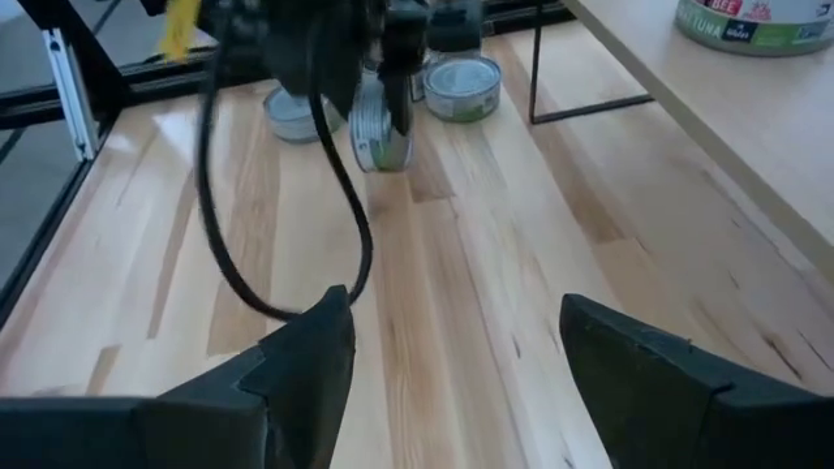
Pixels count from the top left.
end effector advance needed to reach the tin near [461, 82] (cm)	39.3
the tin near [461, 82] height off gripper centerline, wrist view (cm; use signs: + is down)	-5.4
